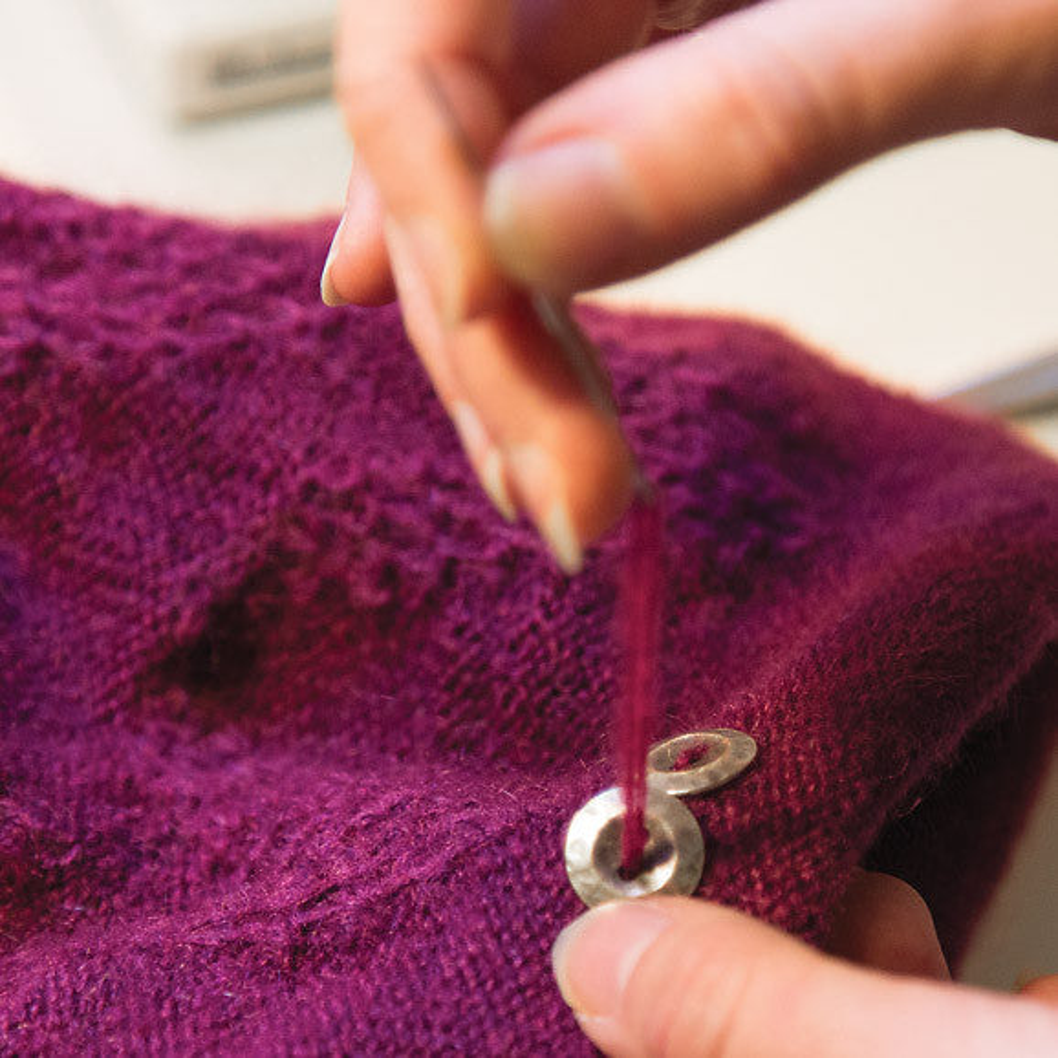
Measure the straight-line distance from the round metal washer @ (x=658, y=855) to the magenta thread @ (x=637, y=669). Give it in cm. ~3.2 centimetres
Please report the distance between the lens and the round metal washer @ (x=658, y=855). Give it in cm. ~21.1 centimetres
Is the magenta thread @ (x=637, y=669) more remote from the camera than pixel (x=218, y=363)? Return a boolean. false
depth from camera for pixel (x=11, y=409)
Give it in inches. ~10.2 inches
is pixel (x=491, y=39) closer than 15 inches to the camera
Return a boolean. true
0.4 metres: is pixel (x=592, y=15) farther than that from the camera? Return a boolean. false
